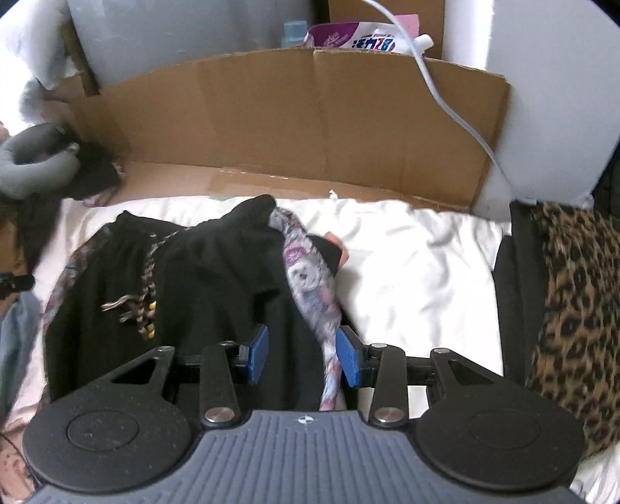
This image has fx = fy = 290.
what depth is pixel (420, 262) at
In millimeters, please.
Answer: ~313 mm
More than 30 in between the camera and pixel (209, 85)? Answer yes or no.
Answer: no
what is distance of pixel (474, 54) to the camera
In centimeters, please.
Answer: ~23.6 cm
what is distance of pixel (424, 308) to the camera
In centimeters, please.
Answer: ~28.9 cm
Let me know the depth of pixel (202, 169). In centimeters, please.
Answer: ~52.5 cm
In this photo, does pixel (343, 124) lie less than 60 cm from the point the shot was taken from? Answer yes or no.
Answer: yes
